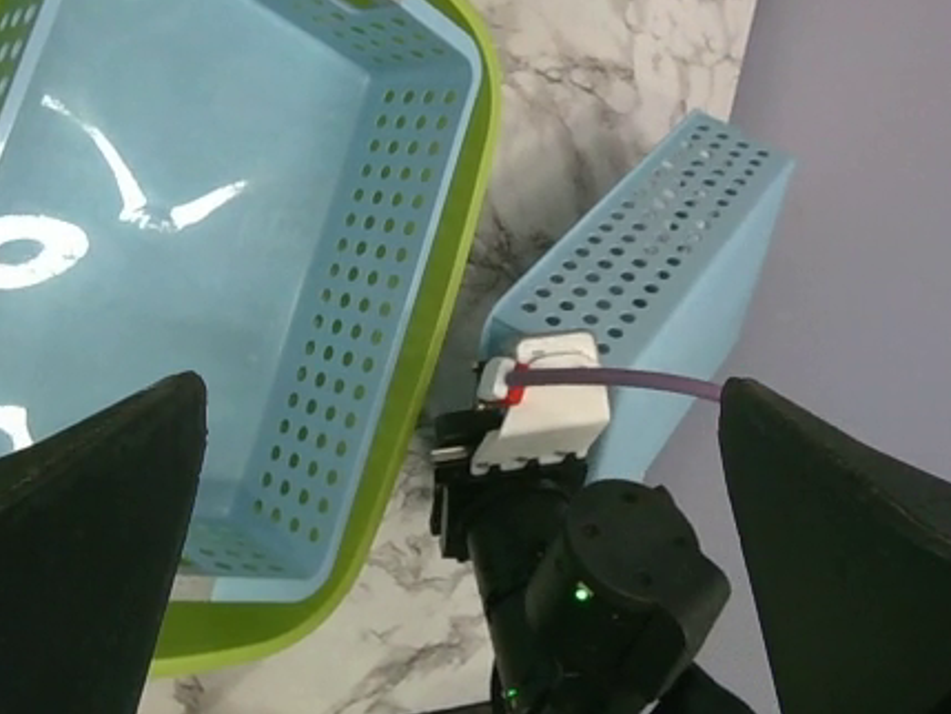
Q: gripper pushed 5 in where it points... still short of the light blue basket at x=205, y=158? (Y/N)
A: Y.
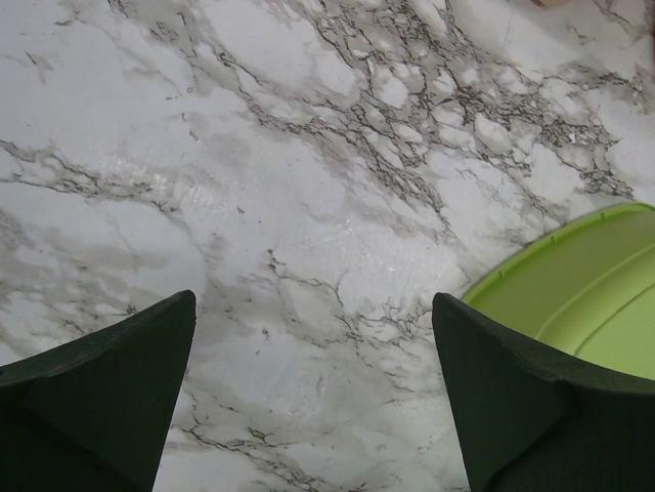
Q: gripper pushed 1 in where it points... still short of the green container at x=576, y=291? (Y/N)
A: Y.
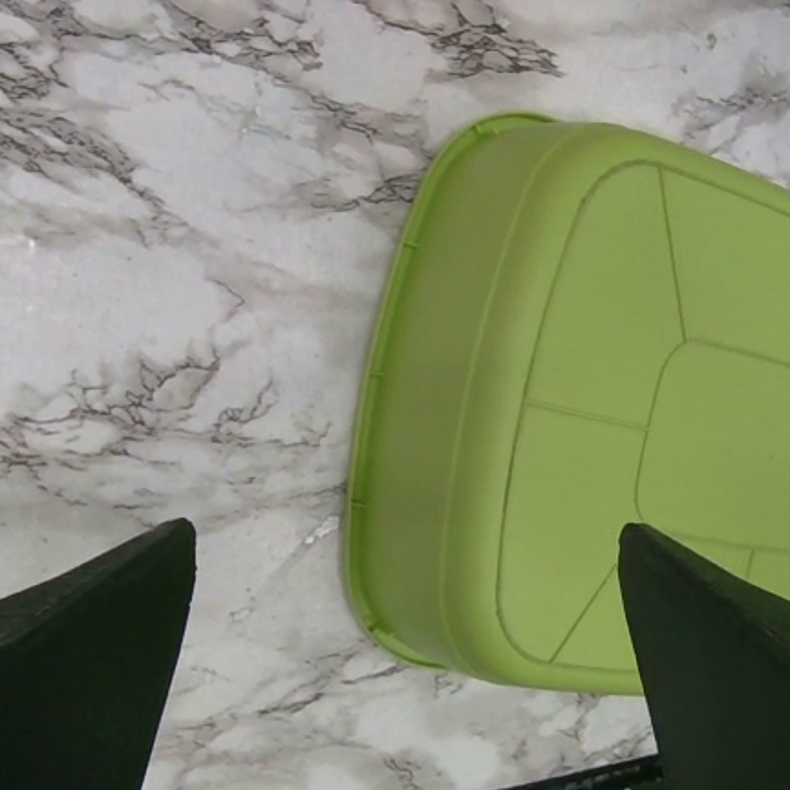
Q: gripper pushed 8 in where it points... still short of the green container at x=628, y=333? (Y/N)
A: N.
